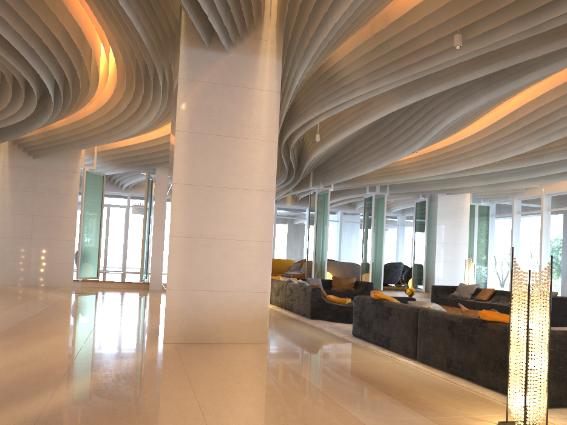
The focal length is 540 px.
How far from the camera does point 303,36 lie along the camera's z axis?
6.80m

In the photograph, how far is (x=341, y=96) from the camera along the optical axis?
8411 mm

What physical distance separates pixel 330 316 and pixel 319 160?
6.46m

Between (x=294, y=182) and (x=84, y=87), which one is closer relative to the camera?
(x=84, y=87)

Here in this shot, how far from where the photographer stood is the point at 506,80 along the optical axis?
7.37 metres

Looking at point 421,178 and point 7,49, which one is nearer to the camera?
point 7,49

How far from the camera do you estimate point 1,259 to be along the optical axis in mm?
14812

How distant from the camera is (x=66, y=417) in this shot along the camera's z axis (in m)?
3.28

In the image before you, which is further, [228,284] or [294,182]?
[294,182]

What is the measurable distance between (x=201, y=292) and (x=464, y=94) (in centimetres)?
502

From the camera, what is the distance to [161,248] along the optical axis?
616 inches

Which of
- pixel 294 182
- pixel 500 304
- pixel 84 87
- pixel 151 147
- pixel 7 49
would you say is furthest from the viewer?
pixel 294 182

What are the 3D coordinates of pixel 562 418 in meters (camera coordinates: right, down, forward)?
(1.96, 1.45, 3.66)

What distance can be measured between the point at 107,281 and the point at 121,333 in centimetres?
920

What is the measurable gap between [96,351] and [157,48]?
3.77 meters

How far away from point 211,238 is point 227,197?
20.9 inches

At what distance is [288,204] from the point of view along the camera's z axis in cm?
2417

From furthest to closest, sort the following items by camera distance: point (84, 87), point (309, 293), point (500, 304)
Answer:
point (500, 304) > point (84, 87) > point (309, 293)

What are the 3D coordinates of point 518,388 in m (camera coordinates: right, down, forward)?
(1.57, 1.18, 3.51)

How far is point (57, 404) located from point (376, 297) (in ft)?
13.8

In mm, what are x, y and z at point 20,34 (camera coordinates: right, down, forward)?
(-3145, -2133, 6660)

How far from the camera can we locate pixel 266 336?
654cm

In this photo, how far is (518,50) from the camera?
251 inches
